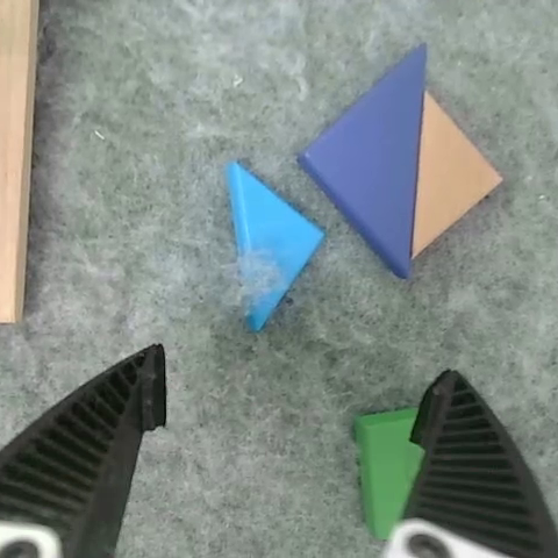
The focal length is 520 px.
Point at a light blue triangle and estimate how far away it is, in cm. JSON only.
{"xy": [266, 238], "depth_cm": 14.5}
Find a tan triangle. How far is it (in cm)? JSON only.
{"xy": [445, 174], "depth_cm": 14.9}
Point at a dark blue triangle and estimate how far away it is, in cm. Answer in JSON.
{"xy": [378, 156], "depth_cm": 14.8}
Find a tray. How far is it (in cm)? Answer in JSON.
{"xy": [11, 174], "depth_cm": 14.0}
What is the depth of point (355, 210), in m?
0.149
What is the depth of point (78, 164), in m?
0.151
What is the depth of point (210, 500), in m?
0.158
